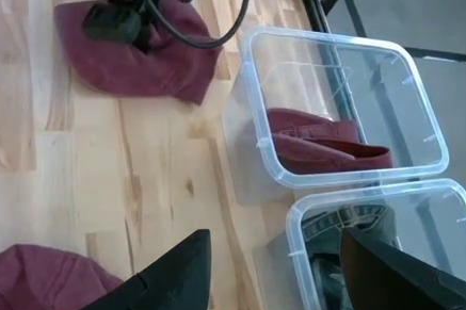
Input: How far should the fingers shift up or down, in the wrist frame, to be in line with the maroon hat at <170, 71>? Tell me briefly.
Output: About 37 mm up.
Input: Relative to my fingertips, how far to the side is the maroon hat at <170, 71>? Tell me briefly.
Output: Around 120 mm to the left.
Input: Forward distance along the gripper's pointing direction, fingertips to the maroon hat at <170, 71>? Tell me briefly.
Output: 399 mm ahead.
